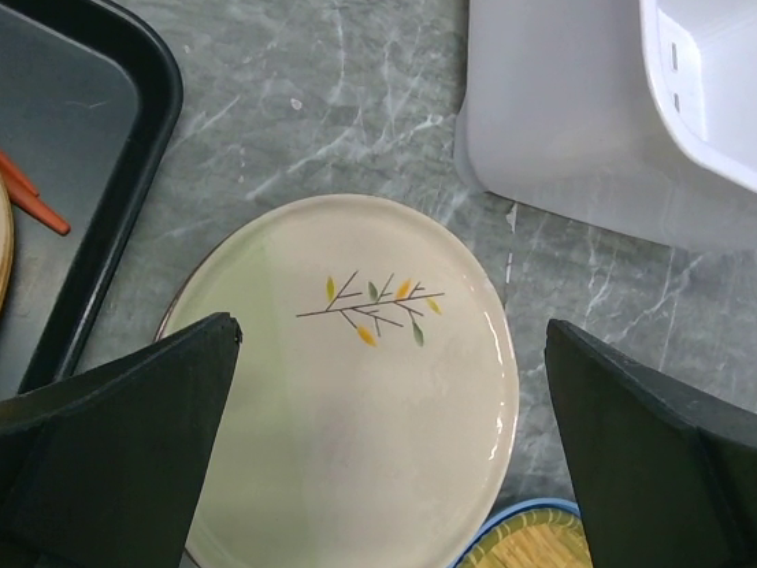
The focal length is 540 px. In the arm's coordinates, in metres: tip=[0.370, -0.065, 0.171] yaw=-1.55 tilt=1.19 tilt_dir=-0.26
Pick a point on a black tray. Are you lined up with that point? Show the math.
Black tray: at (77, 82)
Where the gripper would land if lowered straight down: (247, 349)
Gap right in the picture ≈ -0.085 m
Gap up in the picture ≈ 0.122 m
Picture right, in the arm's axes = (cos(yaw), sin(yaw)) = (cos(-1.55), sin(-1.55)) = (0.021, -1.000)
Picture up, in the arm's axes = (-sin(yaw), cos(yaw)) = (1.000, 0.021)
Move = gap right × picture right + gap up × picture up = -0.085 × (0.021, -1.000) + 0.122 × (1.000, 0.021) = (0.120, 0.088) m
Target = tip + move = (0.370, -0.065) + (0.120, 0.088) = (0.490, 0.023) m
Distance to move = √(0.120² + 0.088²) = 0.149 m
Lined up (within 0.02 m)? 0.149 ≥ 0.02, so no
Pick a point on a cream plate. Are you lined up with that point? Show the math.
Cream plate: at (366, 435)
Where the gripper would land if lowered straight down: (247, 349)
Gap right in the picture ≈ 0.067 m
Gap up in the picture ≈ -0.041 m
Picture right, in the arm's axes = (cos(yaw), sin(yaw)) = (cos(-1.55), sin(-1.55)) = (0.021, -1.000)
Picture up, in the arm's axes = (-sin(yaw), cos(yaw)) = (1.000, 0.021)
Move = gap right × picture right + gap up × picture up = 0.067 × (0.021, -1.000) + (-0.041) × (1.000, 0.021) = (-0.040, -0.068) m
Target = tip + move = (0.370, -0.065) + (-0.040, -0.068) = (0.330, -0.133) m
Distance to move = √((-0.040)² + (-0.068)²) = 0.079 m
Lined up (within 0.02 m)? 0.079 ≥ 0.02, so no
